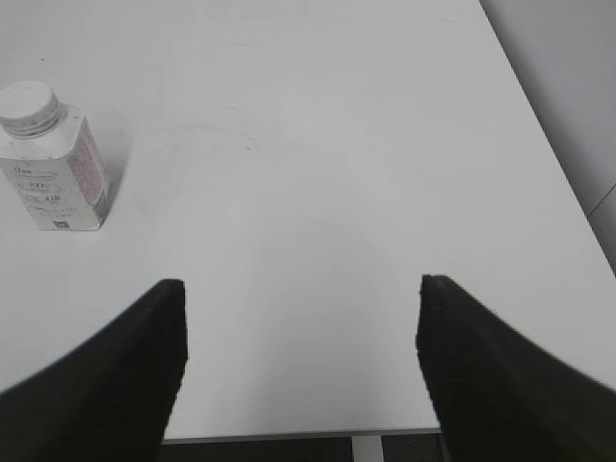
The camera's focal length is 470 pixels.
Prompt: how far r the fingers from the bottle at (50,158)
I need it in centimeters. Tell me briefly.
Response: Measured from the fingertips, the bottle at (50,158) is 29 cm away.

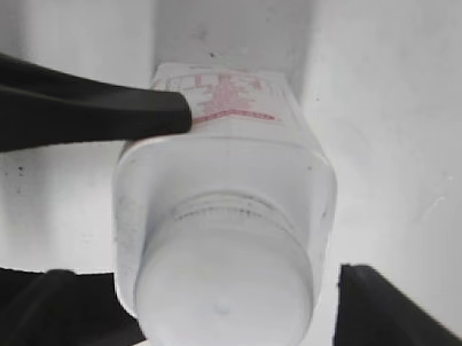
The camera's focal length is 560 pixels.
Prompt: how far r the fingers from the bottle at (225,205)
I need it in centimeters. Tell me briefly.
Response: Measured from the fingertips, the bottle at (225,205) is 2 cm away.

